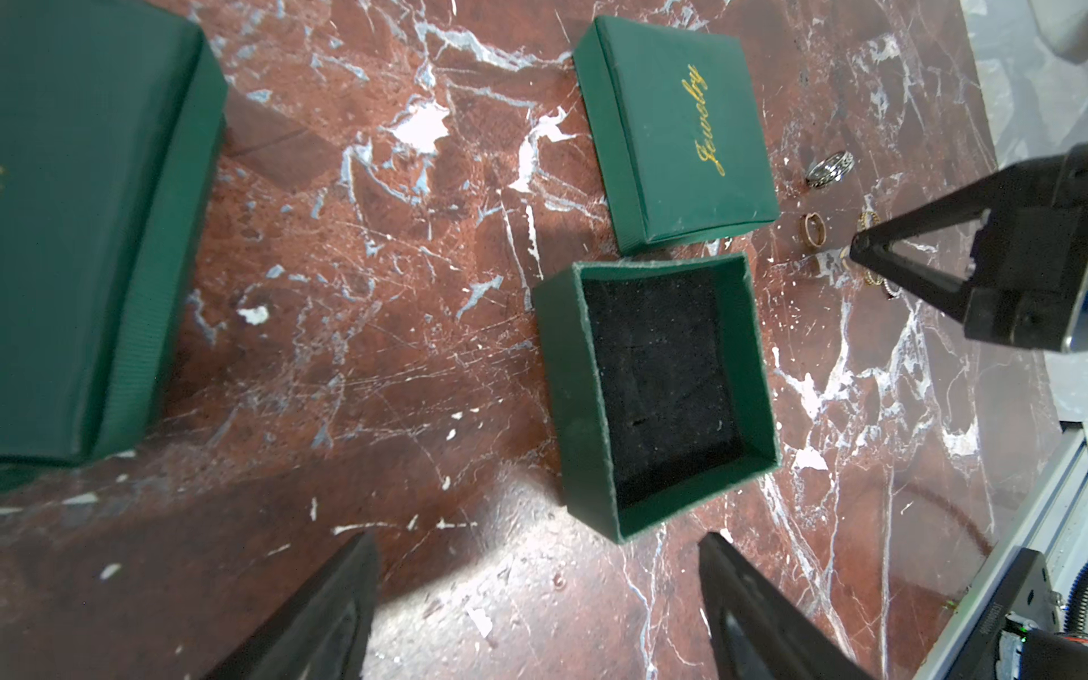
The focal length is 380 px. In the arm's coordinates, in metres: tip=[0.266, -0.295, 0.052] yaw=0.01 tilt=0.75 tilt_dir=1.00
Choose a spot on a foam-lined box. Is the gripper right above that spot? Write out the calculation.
Foam-lined box: at (559, 382)
Where the gripper would land: (488, 510)
Error right in the picture ≈ 0.021 m
Error up in the picture ≈ 0.040 m
Picture right, in the arm's axes = (cos(yaw), sin(yaw)) = (cos(0.01), sin(0.01)) = (1.000, 0.010)
Picture up, in the arm's axes = (-sin(yaw), cos(yaw)) = (-0.010, 1.000)
Move = error right * picture right + error up * picture up = 0.021 * (1.000, 0.010) + 0.040 * (-0.010, 1.000) = (0.021, 0.040) m
Target = tip + move = (0.266, -0.295) + (0.021, 0.040) = (0.287, -0.255) m
Length of the move = sqrt(0.021^2 + 0.040^2) = 0.045 m
Lined up (within 0.02 m)? 0.045 >= 0.02, so no
